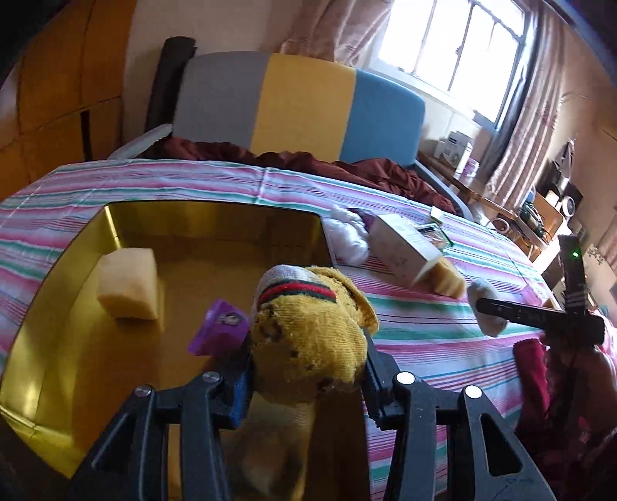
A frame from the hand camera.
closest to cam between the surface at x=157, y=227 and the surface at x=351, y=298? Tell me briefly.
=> It's the surface at x=351, y=298.
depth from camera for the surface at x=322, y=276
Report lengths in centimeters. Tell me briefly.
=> Close to 11.6 centimeters.
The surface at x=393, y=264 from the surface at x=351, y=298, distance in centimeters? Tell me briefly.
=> The distance is about 20.9 centimeters.
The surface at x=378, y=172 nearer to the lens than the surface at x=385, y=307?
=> Nope.
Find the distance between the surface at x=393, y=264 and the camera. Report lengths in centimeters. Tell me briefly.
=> Depth: 30.5 centimeters.
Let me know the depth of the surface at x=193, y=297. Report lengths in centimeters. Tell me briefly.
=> The camera is 21.2 centimeters from the surface at x=193, y=297.
